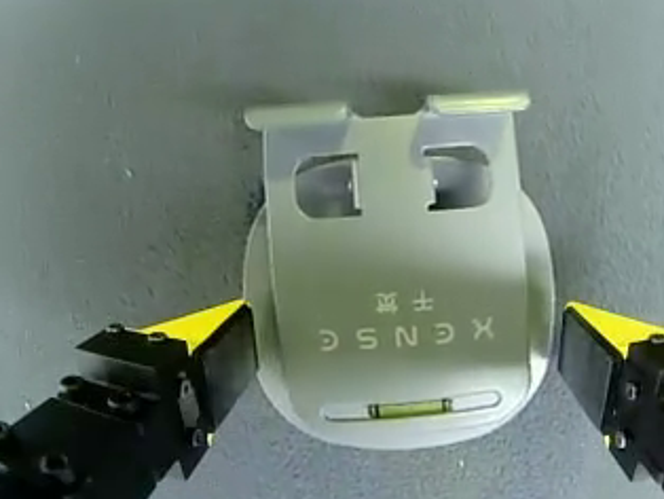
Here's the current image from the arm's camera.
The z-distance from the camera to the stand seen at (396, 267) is 0.099 metres.
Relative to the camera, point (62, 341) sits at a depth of 0.135 metres.
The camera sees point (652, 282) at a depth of 0.108 metres.
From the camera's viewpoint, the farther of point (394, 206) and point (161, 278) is point (161, 278).
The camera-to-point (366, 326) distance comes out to 0.101 metres.
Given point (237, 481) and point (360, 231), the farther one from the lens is point (237, 481).
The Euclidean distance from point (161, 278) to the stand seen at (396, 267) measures 0.070 metres.
